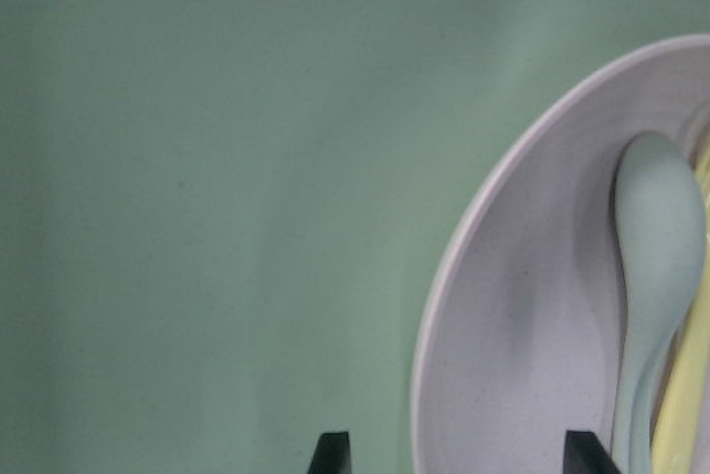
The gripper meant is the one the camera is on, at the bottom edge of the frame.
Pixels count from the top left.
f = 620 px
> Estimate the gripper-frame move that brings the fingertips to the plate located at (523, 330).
2.2 centimeters to the right, 2.5 centimeters up, 4.5 centimeters forward
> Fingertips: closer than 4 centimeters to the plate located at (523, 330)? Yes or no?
No
